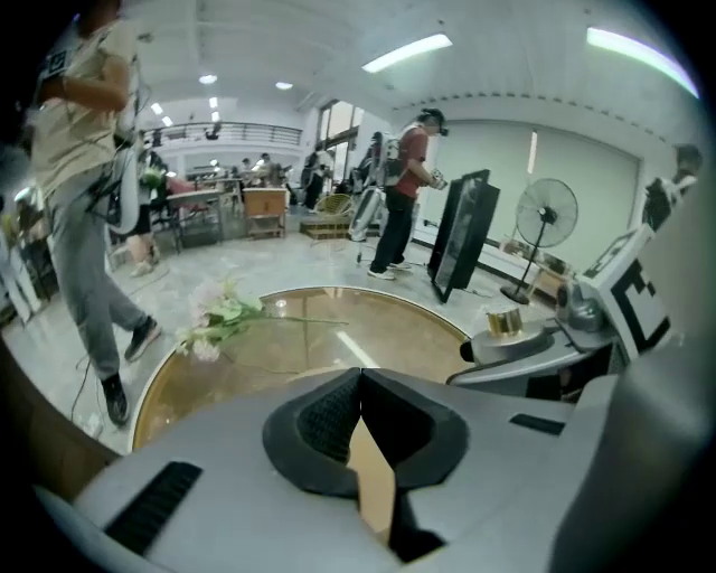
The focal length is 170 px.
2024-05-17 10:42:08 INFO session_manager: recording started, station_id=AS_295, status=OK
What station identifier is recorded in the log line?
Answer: AS_295
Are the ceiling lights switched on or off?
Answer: Switched on
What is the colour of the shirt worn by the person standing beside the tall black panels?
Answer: Red
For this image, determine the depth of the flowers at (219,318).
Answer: roughly 0.22 metres
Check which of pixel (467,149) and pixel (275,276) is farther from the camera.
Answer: pixel (467,149)
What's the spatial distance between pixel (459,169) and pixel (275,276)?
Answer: roughly 3.43 metres
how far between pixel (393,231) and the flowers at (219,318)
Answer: roughly 1.38 metres
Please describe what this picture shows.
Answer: A wide-angle view from a gripper shows flowers lying on a round brown table in a large, bright room where several people are standing or walking near furniture and a pedestal fan.
